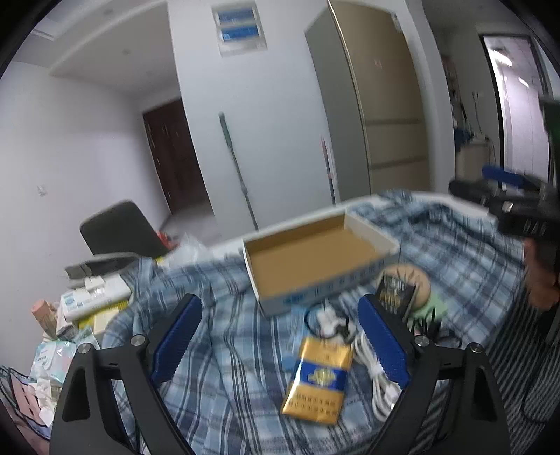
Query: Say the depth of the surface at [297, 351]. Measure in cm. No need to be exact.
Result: 21 centimeters
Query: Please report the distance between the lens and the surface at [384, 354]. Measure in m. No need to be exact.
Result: 0.08 meters
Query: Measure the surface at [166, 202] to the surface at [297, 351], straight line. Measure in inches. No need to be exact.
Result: 169 inches
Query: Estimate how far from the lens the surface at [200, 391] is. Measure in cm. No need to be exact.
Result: 19 centimeters
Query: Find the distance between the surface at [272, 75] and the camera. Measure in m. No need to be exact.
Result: 1.17 meters
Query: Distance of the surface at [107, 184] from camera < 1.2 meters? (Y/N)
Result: N
